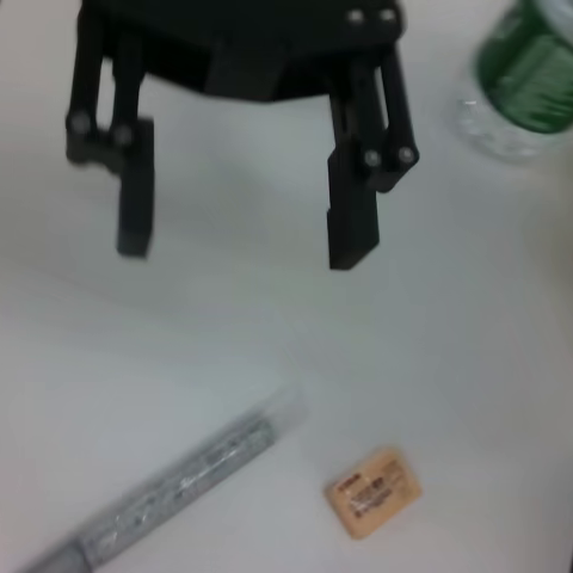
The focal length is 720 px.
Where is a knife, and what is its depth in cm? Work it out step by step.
Pixel: (173, 484)
Edges: (155, 475), (180, 510)
Apparent span = sqrt((180 - 155)^2 + (510 - 475)^2) = 43 px
True span: about 1.5 cm
Distance from the camera = focal length * true span / apparent span = 720 * 1.5 / 43 = 25.1 cm
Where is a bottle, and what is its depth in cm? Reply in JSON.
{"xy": [549, 72], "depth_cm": 29.9}
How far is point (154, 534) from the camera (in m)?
0.261
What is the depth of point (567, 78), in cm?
29.7
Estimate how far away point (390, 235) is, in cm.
32.9
